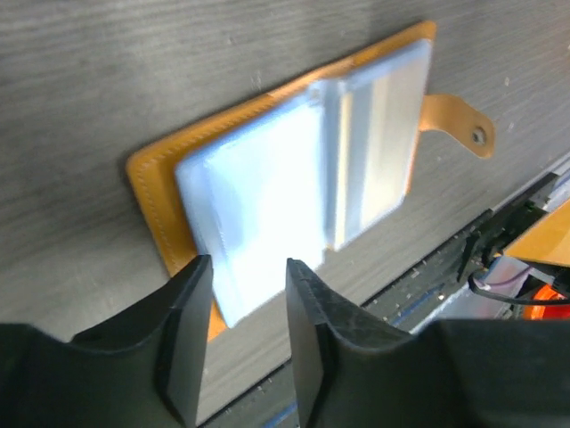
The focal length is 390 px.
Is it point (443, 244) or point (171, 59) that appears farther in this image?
point (443, 244)

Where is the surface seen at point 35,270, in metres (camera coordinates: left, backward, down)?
(0.078, -0.113, 0.018)

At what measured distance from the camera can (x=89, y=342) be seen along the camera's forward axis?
0.068 m

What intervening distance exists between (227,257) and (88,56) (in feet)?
0.294

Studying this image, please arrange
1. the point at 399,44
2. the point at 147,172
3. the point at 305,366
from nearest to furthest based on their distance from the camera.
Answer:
the point at 305,366, the point at 147,172, the point at 399,44

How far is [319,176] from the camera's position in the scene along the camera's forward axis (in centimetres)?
17.6

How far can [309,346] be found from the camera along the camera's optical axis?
90mm

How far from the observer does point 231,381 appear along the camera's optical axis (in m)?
0.229

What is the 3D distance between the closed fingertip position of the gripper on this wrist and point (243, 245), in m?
0.015

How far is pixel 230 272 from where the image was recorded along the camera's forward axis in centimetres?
16.4

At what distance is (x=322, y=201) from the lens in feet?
0.612

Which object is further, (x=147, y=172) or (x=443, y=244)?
(x=443, y=244)

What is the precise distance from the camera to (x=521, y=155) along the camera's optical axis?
396 millimetres

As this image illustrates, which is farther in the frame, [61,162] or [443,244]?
[443,244]

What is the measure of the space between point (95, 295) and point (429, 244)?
28.6 centimetres

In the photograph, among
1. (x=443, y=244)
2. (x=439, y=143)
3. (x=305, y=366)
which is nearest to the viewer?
(x=305, y=366)

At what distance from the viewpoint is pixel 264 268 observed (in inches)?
7.07

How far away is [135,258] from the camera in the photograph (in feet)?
0.452

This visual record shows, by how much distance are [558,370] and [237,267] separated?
0.140 m

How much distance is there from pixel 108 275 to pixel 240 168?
61 millimetres

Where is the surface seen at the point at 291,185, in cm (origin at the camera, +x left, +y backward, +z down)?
(-0.2, -16.5, -1.2)

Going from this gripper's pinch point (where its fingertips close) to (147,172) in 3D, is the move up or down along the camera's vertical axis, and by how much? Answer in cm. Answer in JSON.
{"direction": "up", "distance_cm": 3.2}

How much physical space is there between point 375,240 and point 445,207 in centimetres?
9.5

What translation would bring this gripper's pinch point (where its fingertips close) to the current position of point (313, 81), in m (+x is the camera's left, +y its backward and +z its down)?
(-0.026, -0.003, -0.070)

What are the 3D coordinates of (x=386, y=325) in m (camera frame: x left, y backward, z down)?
(-0.021, -0.084, 0.024)

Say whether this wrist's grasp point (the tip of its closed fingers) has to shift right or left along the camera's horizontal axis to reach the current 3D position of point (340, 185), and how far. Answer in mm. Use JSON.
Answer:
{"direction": "right", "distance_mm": 42}

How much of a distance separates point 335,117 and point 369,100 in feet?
0.067
